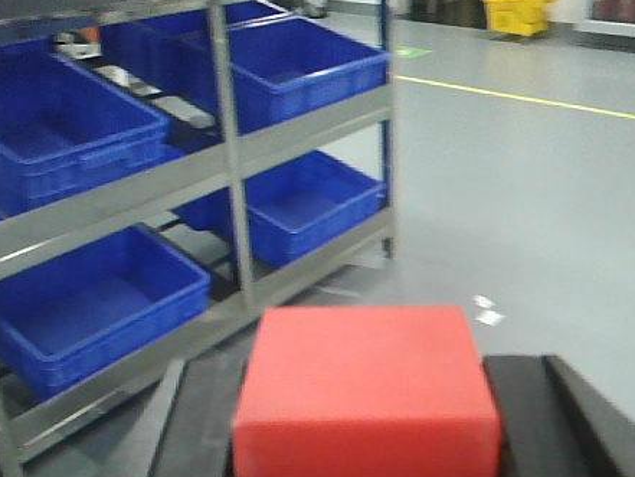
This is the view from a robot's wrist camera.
Straight-line distance, pixel (144, 202) to the red block at (363, 438), in centimetres?
148 centimeters
Kindly provide the distance between pixel (372, 273) and pixel (0, 111). I need it in centimetres.
113 centimeters
Let me know the depth of the red block at (363, 438). I need it in centimetres.
9 centimeters
Quick one: pixel (102, 407) or pixel (473, 252), which is farther out from the camera?
Pixel (473, 252)
I need to know if pixel (372, 273) is closer than 400 centimeters to the camera. (Y/N)
Y
What's the depth to pixel (0, 111), in centimetres?
170 centimeters
Estimate the distance between the camera and pixel (118, 65). I need it in centimetres.
190 centimeters
So how far is pixel (118, 65) from pixel (102, 407), in centimetres?
86 centimeters
